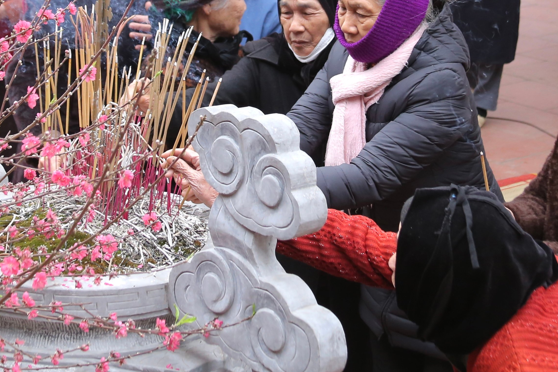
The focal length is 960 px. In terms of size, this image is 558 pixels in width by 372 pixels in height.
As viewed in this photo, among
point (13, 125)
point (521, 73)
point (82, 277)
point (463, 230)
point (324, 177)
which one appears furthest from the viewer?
point (521, 73)

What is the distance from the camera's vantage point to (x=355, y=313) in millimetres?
2299

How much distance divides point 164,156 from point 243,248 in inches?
12.4

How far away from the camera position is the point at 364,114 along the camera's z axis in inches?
82.2

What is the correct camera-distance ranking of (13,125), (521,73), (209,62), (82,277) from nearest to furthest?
(82,277) < (209,62) < (13,125) < (521,73)

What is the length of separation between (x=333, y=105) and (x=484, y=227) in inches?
36.0

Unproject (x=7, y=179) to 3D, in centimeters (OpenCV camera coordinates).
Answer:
(-52, -1, 183)

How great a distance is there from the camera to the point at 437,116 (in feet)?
6.48

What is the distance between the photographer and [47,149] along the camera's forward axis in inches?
60.0

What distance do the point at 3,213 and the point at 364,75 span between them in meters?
0.79

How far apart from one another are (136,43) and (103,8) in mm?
716

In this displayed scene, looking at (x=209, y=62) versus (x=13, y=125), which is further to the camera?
(x=13, y=125)

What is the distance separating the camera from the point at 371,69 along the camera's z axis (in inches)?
80.6

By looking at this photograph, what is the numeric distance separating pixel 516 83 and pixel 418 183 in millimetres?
4224

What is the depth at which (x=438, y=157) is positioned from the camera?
2.03m

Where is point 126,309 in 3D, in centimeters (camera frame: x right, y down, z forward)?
(-25, 21, 162)

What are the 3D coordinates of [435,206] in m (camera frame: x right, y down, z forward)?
(0.22, 0.03, 1.38)

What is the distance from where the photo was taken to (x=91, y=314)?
158 centimetres

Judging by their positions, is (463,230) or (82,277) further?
(82,277)

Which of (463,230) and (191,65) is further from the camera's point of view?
(191,65)

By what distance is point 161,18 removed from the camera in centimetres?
269

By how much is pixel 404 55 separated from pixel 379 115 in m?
0.14

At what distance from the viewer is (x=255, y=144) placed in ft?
4.79
